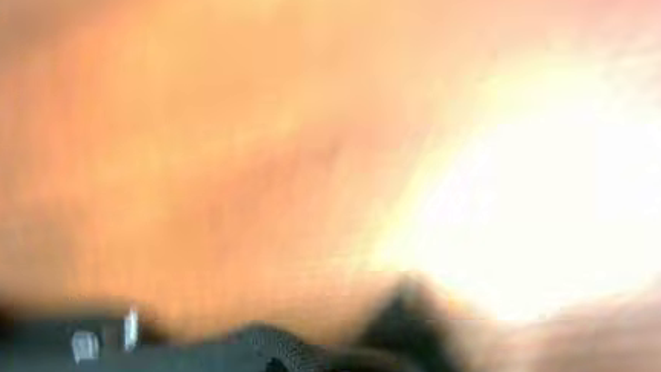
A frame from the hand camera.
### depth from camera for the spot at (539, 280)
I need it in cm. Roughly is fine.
22 cm

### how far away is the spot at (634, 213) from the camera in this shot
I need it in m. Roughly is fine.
0.21 m

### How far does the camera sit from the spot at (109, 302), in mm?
323 mm

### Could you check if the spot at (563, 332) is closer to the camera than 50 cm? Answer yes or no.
yes

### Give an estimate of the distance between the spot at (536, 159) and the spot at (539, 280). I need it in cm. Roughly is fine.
5 cm

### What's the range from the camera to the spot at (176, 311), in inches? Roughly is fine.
12 in

